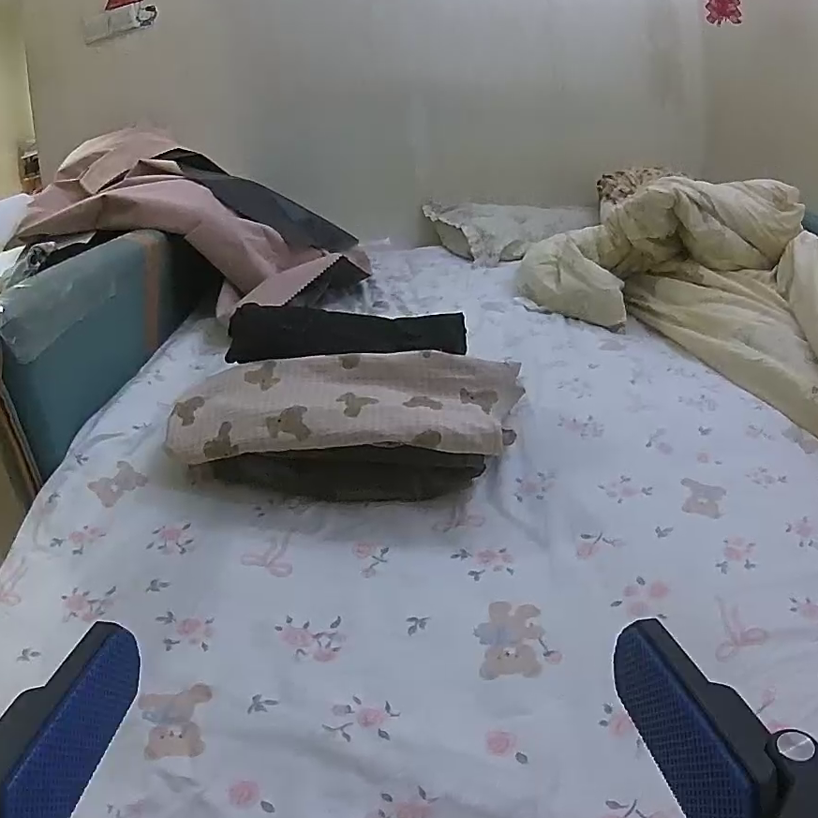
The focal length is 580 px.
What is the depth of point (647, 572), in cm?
45.3
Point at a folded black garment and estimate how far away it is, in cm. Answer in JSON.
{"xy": [344, 332], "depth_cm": 64.9}
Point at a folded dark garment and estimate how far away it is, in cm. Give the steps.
Location: (349, 477)
Endpoints: (211, 474), (482, 474)
Span in the image = 482 − 211 = 271 px
Real span ≈ 28.7 cm
Depth = focal length × real span / span in the image = 580 × 28.7 / 271 = 61.4 cm
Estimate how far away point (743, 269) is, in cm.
86.8
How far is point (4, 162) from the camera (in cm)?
268.7
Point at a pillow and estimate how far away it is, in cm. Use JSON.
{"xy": [494, 228], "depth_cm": 143.4}
